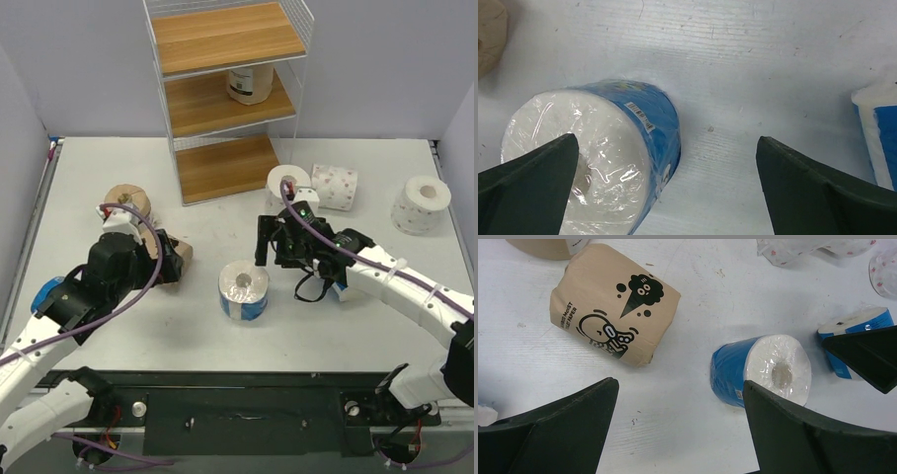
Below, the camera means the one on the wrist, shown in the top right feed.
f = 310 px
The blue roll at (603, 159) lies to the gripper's left.
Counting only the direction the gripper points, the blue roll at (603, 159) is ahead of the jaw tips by 1.3 centimeters.
